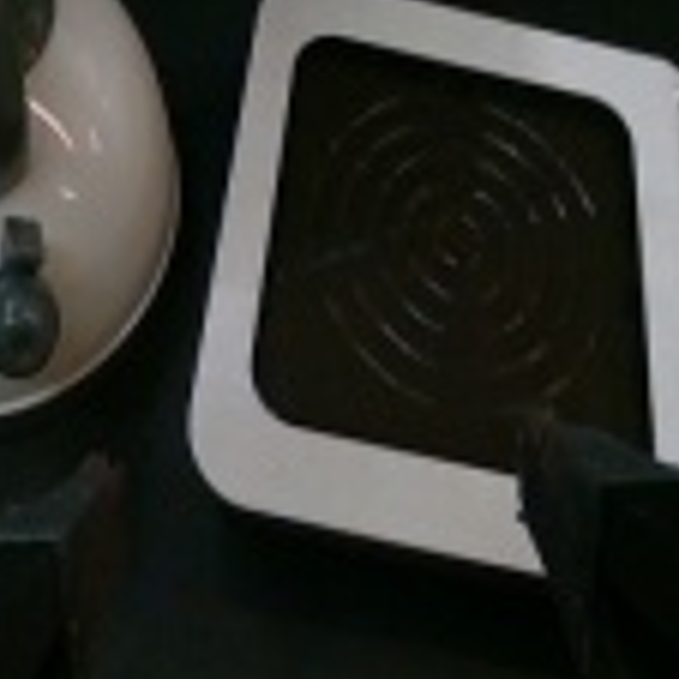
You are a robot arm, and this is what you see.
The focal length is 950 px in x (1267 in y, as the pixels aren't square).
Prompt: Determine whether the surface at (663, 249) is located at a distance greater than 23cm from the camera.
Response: Yep.

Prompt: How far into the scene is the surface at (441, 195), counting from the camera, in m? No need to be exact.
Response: Estimated at 0.30m.

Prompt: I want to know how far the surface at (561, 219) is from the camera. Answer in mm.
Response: It's 303mm away.

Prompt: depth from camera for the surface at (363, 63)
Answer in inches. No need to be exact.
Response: 12in or so.

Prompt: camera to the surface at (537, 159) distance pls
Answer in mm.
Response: Roughly 312mm from the viewpoint.

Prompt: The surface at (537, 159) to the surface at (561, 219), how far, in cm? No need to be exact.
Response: Around 2cm, point to point.

